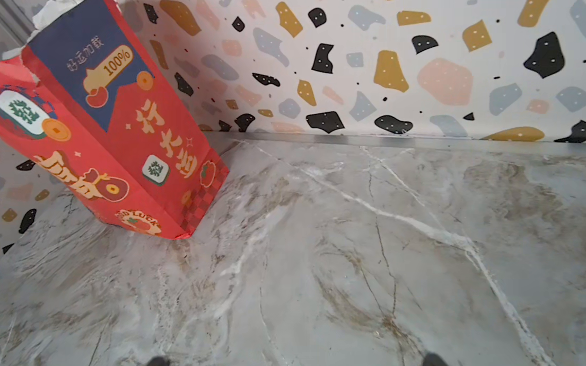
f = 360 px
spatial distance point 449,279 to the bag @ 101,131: 356 millimetres
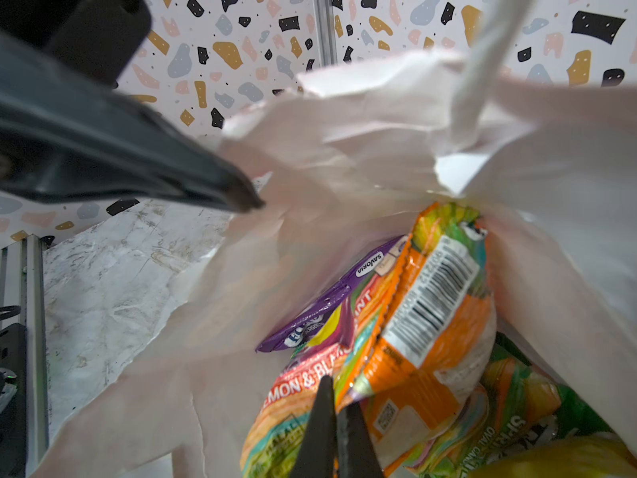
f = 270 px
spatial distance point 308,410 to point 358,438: 16 millimetres
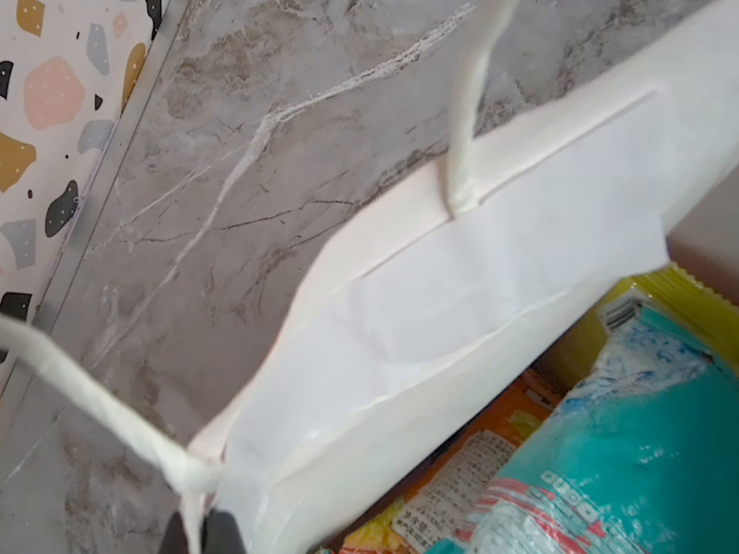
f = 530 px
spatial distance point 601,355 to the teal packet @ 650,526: 50 millimetres
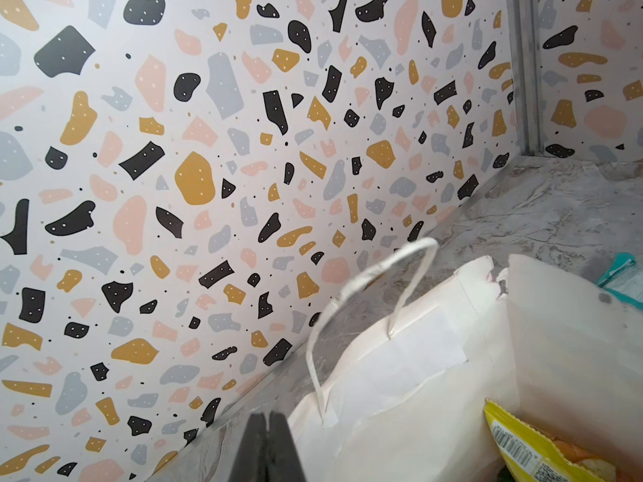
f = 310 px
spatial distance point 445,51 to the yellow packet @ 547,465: 564 millimetres
